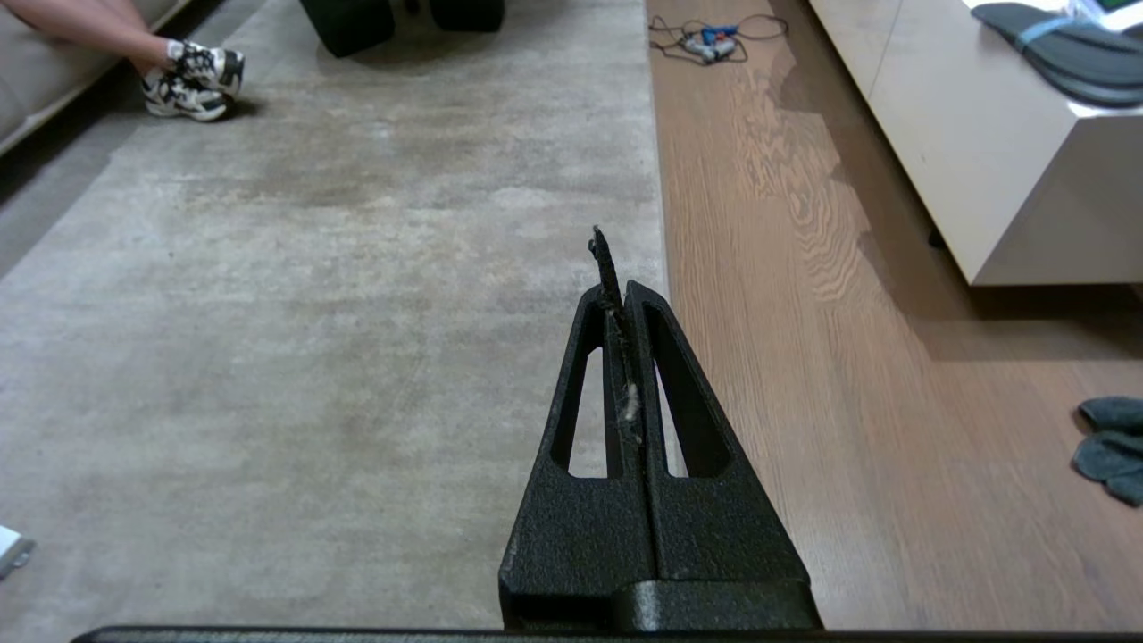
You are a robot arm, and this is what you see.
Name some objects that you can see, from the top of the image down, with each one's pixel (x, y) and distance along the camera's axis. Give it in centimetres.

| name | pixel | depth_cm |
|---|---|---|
| black cable | [679, 35] | 178.9 |
| black and white sneaker | [221, 70] | 150.6 |
| black and white sneaker | [168, 95] | 157.9 |
| white cabinet | [1022, 182] | 78.3 |
| gray rug | [294, 359] | 104.0 |
| dark gray sock | [1124, 414] | 81.4 |
| dark gray sock | [1114, 459] | 80.2 |

